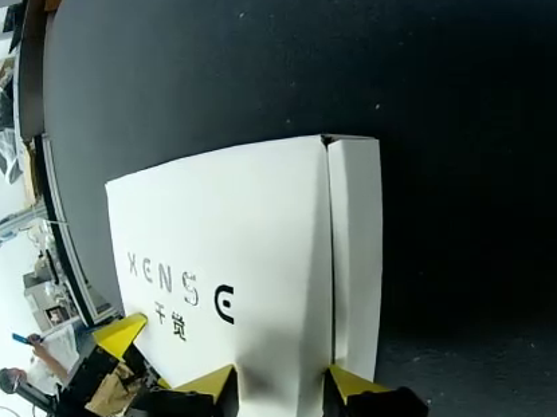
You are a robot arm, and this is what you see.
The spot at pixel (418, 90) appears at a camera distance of 0.09m.
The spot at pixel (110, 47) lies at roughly 0.23m from the camera.
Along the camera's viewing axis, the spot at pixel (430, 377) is 0.11m out.
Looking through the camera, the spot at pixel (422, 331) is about 0.11m away.
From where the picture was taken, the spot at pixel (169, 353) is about 0.15m away.
